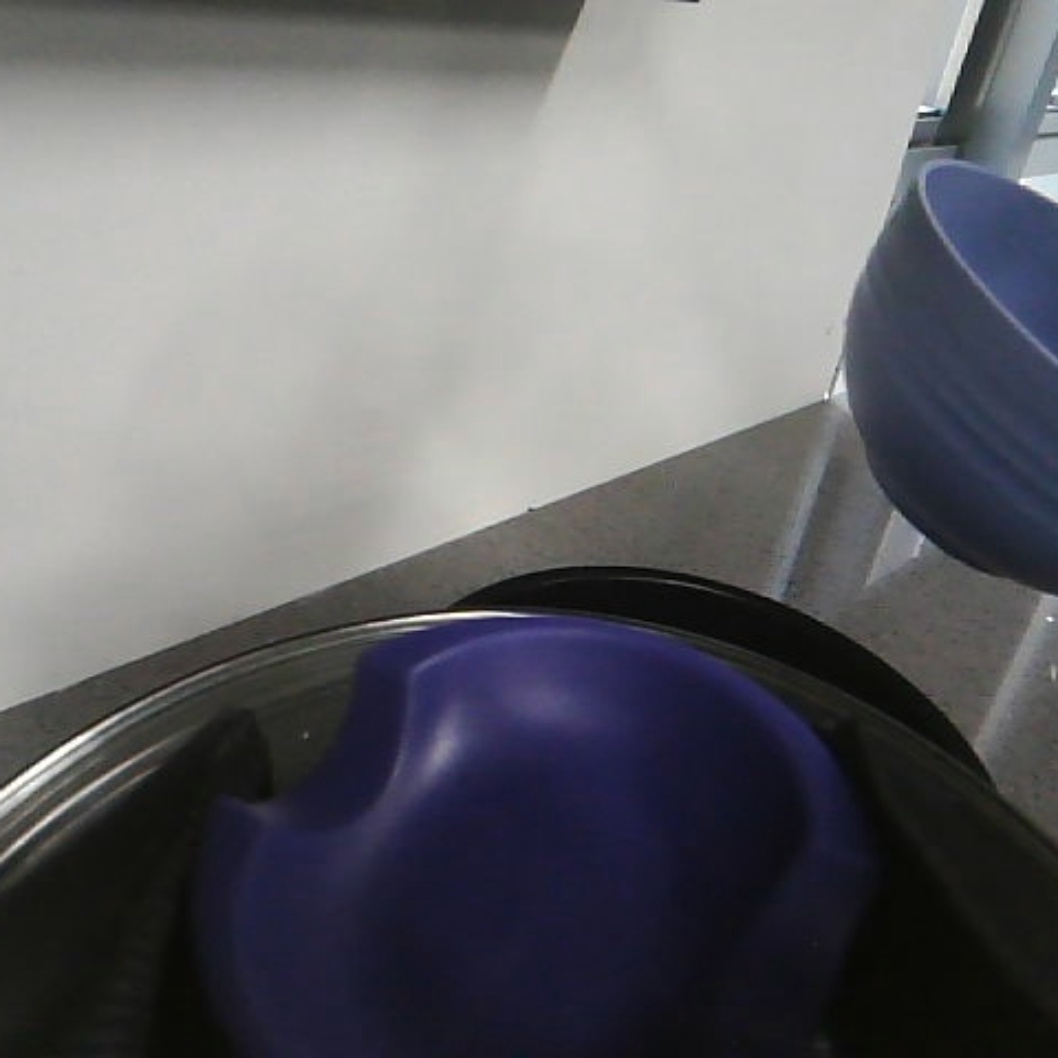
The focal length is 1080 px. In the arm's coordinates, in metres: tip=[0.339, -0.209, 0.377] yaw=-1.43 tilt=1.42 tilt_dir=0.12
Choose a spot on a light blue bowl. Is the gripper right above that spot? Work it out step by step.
Light blue bowl: at (990, 298)
Spot straight below the gripper: (535, 793)
Offset right in the picture: about 0.106 m
Offset up in the picture: about 0.159 m
Picture right, in the arm's axes = (cos(yaw), sin(yaw)) = (cos(-1.43), sin(-1.43)) = (0.140, -0.990)
Picture up, in the arm's axes = (-sin(yaw), cos(yaw)) = (0.990, 0.140)
Move = offset right * picture right + offset up * picture up = 0.106 * (0.140, -0.990) + 0.159 * (0.990, 0.140) = (0.172, -0.083) m
Goal = tip + move = (0.339, -0.209) + (0.172, -0.083) = (0.511, -0.292) m
Length of the move = sqrt(0.172^2 + (-0.083)^2) = 0.191 m
Lined up (within 0.02 m)? 0.191 >= 0.02, so no
